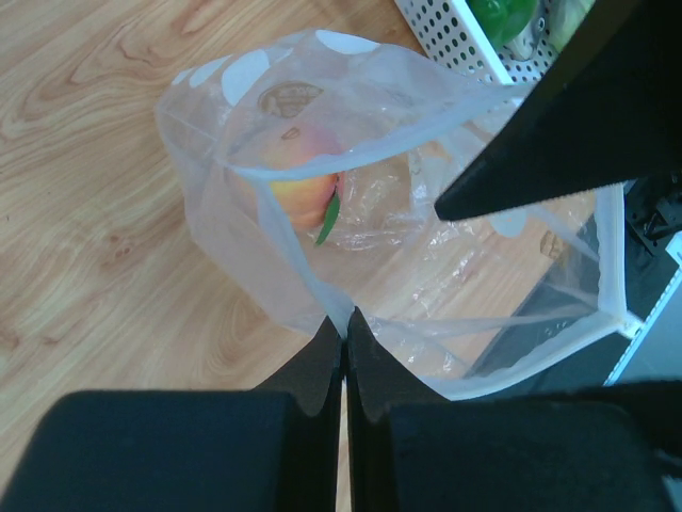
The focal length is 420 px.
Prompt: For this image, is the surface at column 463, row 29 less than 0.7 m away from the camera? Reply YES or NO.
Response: YES

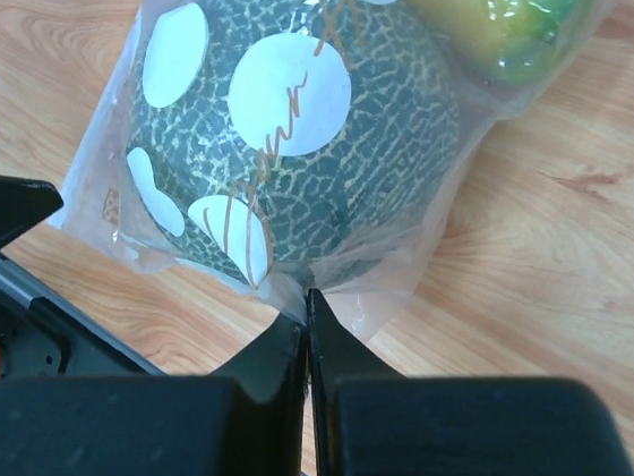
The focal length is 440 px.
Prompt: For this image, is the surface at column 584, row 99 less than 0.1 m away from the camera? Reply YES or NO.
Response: NO

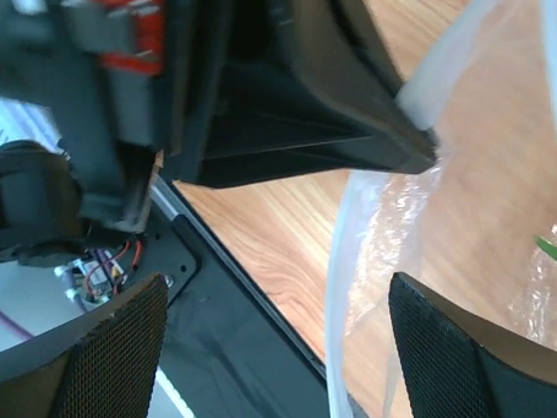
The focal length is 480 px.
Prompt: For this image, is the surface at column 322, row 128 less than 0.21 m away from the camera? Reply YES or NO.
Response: YES

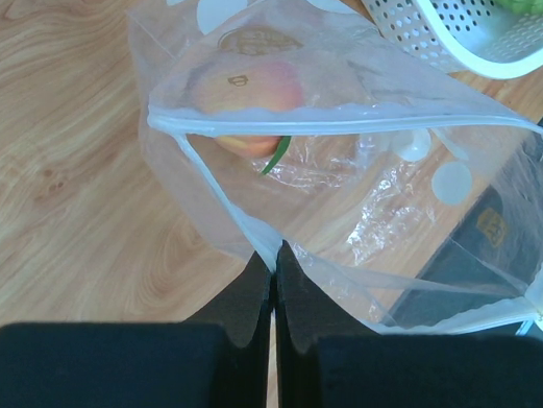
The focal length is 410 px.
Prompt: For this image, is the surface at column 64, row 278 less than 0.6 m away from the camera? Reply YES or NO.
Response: YES

